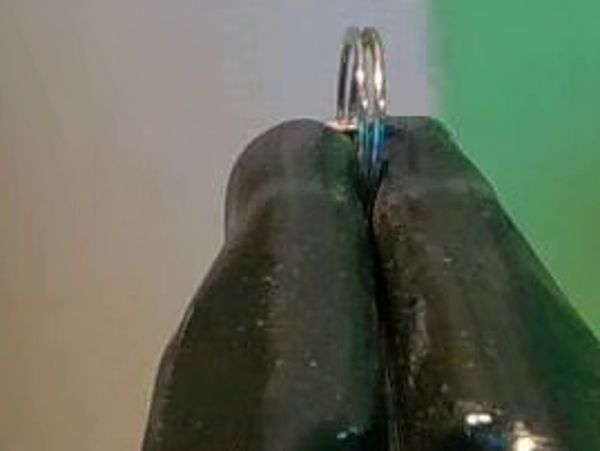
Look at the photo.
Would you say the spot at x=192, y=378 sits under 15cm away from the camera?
Yep.
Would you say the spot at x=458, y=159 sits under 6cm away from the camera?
Nope.
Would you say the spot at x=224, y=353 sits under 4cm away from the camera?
Nope.
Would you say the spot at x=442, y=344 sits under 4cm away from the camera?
Nope.
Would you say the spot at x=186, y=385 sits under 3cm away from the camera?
Nope.
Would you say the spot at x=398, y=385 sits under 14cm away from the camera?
Yep.
